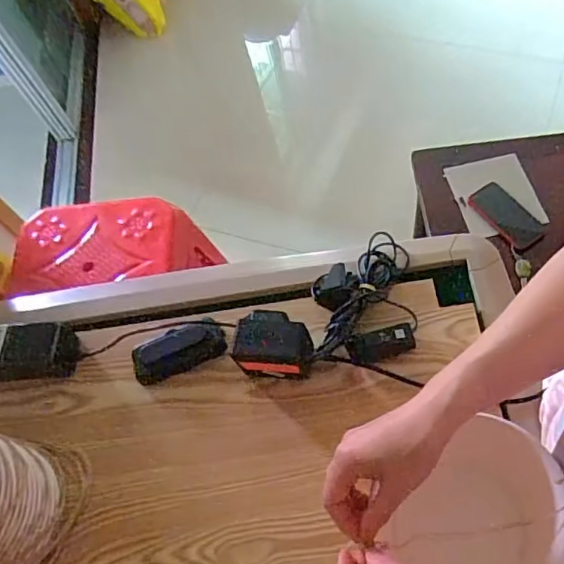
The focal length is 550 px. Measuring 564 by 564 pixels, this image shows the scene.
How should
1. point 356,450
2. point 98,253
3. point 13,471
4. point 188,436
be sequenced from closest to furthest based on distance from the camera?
point 356,450, point 13,471, point 188,436, point 98,253

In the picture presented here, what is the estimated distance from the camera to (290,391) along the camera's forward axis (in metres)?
0.624

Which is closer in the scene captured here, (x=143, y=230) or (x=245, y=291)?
(x=245, y=291)

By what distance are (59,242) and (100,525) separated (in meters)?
0.606

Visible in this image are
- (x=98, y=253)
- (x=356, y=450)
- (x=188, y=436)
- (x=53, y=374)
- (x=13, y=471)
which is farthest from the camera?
(x=98, y=253)

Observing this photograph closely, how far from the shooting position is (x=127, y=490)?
2.015ft

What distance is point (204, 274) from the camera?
29.48 inches

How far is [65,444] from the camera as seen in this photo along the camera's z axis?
25.80 inches

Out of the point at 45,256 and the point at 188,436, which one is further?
the point at 45,256

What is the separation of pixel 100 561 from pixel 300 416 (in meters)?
0.250

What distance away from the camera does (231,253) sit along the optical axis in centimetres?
166.2

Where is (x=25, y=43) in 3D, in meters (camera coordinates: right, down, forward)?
(-0.846, -0.797, 2.081)

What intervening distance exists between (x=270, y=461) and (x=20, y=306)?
0.417 metres

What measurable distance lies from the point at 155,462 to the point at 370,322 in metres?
0.288

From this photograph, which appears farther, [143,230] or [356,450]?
[143,230]

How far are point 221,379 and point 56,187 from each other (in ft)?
6.785

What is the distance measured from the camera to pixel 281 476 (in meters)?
0.587

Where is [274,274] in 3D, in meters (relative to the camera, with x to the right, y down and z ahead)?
(-0.005, -0.006, 0.726)

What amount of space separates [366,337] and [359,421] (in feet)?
0.315

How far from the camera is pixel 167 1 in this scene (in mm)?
2588

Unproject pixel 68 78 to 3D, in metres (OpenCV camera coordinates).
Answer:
(-0.773, -0.745, 2.253)

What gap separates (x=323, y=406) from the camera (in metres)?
0.611

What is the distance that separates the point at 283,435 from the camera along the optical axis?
0.608 meters
